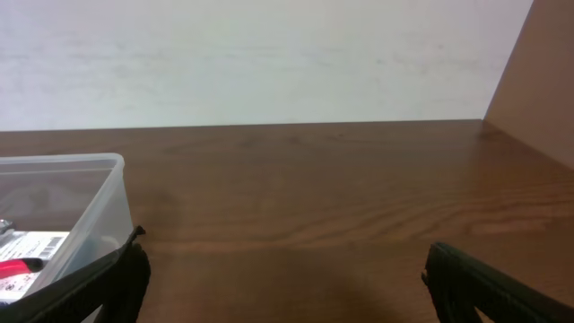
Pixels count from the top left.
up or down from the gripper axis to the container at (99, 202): Down.
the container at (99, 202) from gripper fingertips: 20.9 cm.
